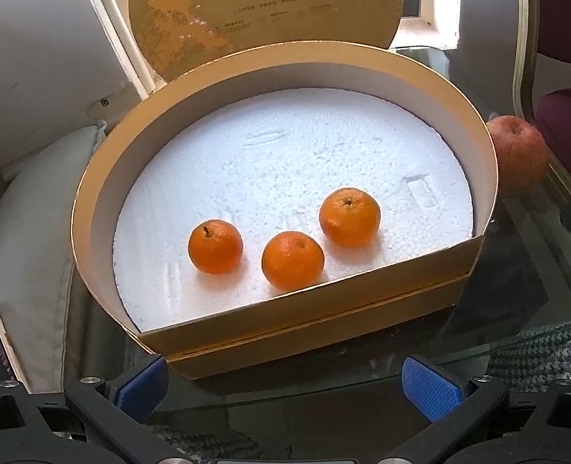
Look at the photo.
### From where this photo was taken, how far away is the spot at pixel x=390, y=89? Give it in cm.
38.8 cm.

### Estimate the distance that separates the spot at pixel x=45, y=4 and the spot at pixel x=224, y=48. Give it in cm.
28.2 cm.

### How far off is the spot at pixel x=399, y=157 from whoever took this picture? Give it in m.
0.352 m.

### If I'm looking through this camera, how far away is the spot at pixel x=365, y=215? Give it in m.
0.279 m.

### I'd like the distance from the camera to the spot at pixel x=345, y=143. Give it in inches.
14.8 in.

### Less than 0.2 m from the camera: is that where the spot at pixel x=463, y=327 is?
No.

